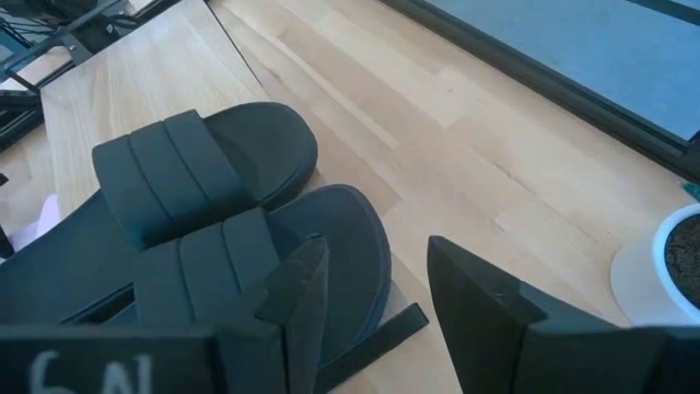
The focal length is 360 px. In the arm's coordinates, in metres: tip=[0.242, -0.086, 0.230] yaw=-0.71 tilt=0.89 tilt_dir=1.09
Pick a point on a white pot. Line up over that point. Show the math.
White pot: pixel (652, 302)
Where the gripper would land: (435, 344)
Offset right in the picture ≈ 0.160 m
Offset up in the picture ≈ 0.018 m
Picture right, in the arm's axes = (cos(yaw), sin(yaw)) = (cos(-0.71), sin(-0.71)) = (0.758, -0.652)
Picture up, in the arm's axes = (-sin(yaw), cos(yaw)) = (0.652, 0.758)
Move = offset right · picture right + offset up · picture up = 0.160 · (0.758, -0.652) + 0.018 · (0.652, 0.758) = (0.133, -0.091) m
Target = tip + move = (0.242, -0.086) + (0.133, -0.091) = (0.375, -0.177) m
Length of the move = √(0.133² + (-0.091)²) = 0.161 m
Lined up before the move (within 0.02 m)? 0.161 ≥ 0.02, so no
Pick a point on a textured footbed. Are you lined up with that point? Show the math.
Textured footbed: pixel (69, 269)
Where the gripper would land: (435, 344)
Offset right in the picture ≈ -0.222 m
Offset up in the picture ≈ 0.033 m
Picture right, in the arm's axes = (cos(yaw), sin(yaw)) = (cos(-0.71), sin(-0.71)) = (0.758, -0.652)
Picture up, in the arm's axes = (-sin(yaw), cos(yaw)) = (0.652, 0.758)
Move = offset right · picture right + offset up · picture up = -0.222 · (0.758, -0.652) + 0.033 · (0.652, 0.758) = (-0.147, 0.170) m
Target = tip + move = (0.242, -0.086) + (-0.147, 0.170) = (0.095, 0.084) m
Length of the move = √((-0.147)² + 0.170²) = 0.225 m
Lined up (within 0.02 m)? 0.225 ≥ 0.02, so no
